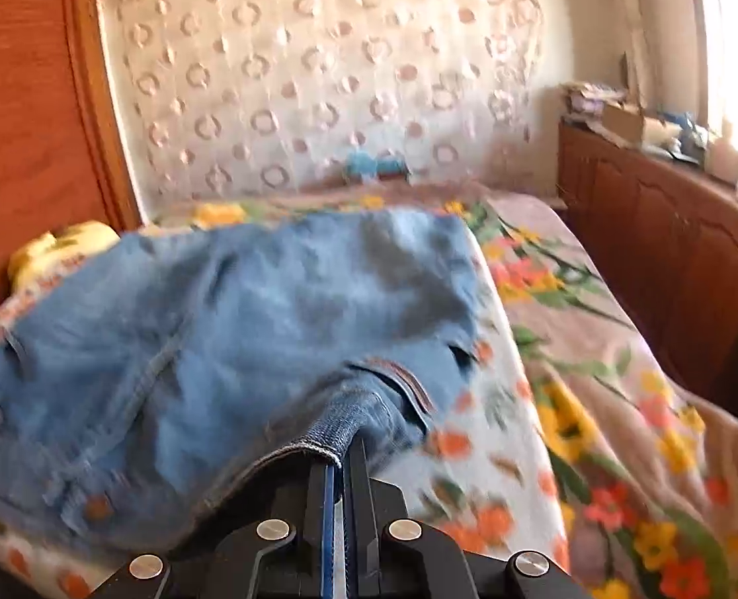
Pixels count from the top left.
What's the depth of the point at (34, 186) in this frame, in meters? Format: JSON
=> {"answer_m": 0.873}
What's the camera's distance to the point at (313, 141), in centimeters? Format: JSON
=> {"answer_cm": 205.6}
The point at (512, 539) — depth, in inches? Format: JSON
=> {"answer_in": 5.9}
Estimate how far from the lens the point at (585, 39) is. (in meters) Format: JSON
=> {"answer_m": 1.679}
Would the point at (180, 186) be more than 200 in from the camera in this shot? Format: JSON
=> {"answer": false}
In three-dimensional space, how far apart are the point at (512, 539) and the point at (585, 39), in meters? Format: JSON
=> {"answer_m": 2.435}
